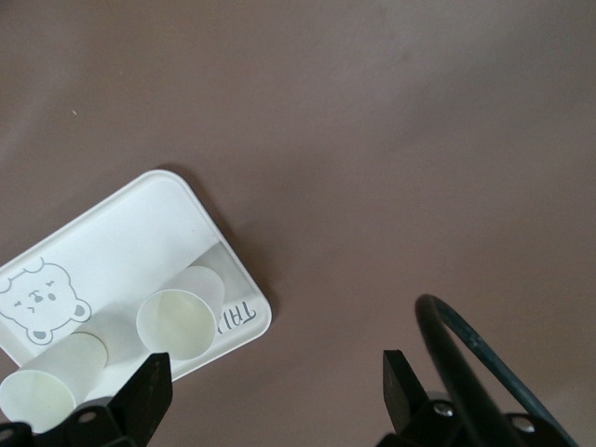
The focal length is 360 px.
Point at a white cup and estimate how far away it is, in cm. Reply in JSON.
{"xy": [166, 332], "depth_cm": 34.1}
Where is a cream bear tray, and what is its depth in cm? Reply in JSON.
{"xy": [86, 279], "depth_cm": 40.8}
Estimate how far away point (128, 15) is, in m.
0.34
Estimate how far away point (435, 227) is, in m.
0.39
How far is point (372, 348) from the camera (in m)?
0.43
